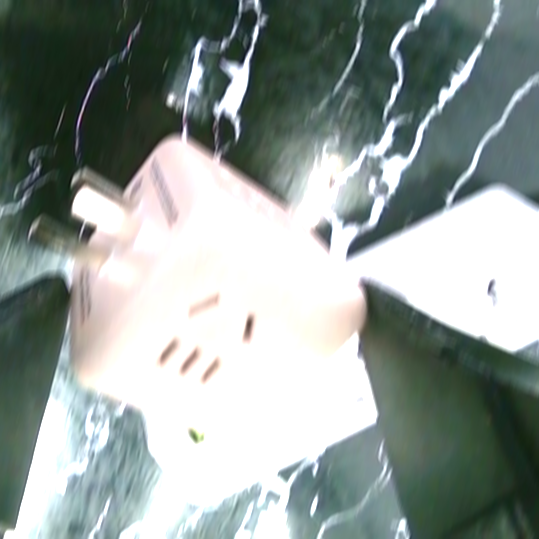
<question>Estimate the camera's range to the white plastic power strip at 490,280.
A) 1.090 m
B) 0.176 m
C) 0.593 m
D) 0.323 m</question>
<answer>B</answer>
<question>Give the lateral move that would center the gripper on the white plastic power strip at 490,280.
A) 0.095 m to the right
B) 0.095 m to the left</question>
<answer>A</answer>
